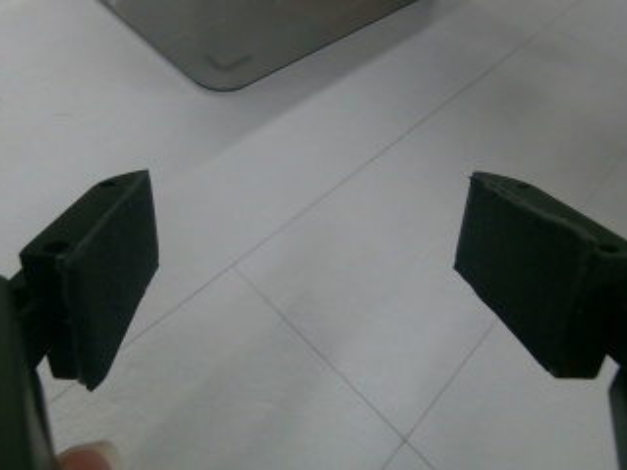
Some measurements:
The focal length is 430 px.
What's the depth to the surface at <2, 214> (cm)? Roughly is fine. 17 centimetres
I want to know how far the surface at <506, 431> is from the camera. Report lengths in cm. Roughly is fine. 16 centimetres
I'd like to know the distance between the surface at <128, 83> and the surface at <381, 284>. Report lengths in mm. 174 millimetres
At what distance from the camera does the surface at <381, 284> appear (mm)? 185 millimetres
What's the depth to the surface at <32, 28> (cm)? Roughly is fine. 24 centimetres
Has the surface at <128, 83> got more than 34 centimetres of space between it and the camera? no
